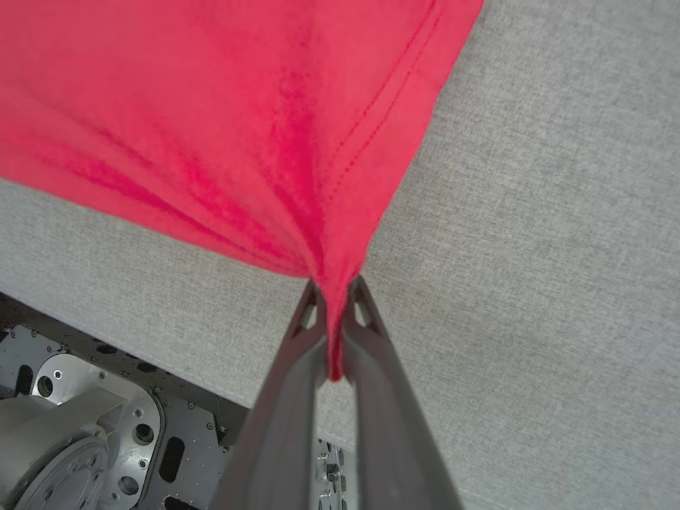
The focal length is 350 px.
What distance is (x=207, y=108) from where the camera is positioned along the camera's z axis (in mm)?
139

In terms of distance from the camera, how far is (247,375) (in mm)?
164

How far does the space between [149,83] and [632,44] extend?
192mm

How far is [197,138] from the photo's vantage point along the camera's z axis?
13.9cm

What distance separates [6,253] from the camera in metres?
0.168

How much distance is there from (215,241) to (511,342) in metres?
0.132

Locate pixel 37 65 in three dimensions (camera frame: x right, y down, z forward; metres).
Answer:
(-0.131, -0.083, 0.140)

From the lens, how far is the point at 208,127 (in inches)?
5.47

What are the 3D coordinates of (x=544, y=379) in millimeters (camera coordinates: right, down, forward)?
(85, 52, 148)

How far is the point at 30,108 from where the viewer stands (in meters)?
0.145

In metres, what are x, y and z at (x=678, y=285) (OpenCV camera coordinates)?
(0.136, 0.012, 0.142)

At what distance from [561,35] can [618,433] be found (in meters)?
0.163

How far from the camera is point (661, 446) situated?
0.144m

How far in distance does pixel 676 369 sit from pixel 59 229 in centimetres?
28.8

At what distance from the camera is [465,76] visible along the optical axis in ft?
0.458

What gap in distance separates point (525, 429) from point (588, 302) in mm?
60

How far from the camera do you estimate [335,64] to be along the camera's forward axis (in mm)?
127

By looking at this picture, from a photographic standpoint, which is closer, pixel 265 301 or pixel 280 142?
pixel 280 142

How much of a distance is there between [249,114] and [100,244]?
0.106 metres
